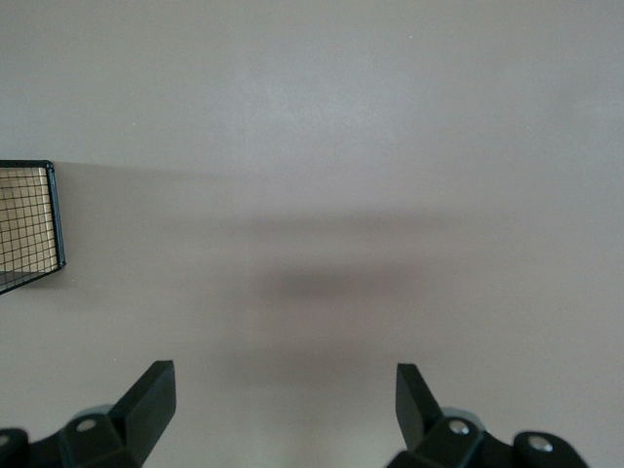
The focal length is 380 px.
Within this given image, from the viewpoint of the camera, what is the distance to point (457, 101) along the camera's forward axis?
501mm

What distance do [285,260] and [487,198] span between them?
0.300 metres

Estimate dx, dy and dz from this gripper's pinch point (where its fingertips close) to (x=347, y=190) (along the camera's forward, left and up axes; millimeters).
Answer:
(363, -57, 122)

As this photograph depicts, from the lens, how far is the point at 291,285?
55.6 centimetres

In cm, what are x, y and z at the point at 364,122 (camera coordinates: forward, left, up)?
(50.8, -6.7, 15.2)

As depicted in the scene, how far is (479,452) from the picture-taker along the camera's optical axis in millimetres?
97

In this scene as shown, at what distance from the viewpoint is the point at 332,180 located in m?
0.525

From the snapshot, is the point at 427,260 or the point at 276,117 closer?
the point at 276,117

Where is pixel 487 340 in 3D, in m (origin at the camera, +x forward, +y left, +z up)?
(0.569, -0.263, -0.160)

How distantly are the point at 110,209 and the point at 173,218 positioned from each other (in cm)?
9.1

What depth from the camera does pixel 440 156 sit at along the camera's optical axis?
51.6 centimetres

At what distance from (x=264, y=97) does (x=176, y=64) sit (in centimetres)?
12.3

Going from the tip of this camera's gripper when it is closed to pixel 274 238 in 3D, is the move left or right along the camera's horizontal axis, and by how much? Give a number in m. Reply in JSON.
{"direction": "left", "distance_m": 0.047}

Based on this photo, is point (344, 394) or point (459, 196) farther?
point (344, 394)

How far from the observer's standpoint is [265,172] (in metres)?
0.524

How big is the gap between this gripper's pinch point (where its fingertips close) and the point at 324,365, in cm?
44.2

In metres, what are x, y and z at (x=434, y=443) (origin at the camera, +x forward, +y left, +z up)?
(0.100, -0.032, -0.055)

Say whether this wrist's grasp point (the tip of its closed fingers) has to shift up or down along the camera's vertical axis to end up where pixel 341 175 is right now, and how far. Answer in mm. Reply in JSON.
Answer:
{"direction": "up", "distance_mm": 142}

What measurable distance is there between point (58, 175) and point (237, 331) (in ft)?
1.118

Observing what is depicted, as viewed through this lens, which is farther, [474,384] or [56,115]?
[474,384]

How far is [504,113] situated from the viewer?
50.3 cm

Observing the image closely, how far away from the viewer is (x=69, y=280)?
562 mm

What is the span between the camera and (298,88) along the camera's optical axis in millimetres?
501

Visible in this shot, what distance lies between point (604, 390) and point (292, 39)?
0.698m

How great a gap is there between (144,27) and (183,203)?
234 millimetres
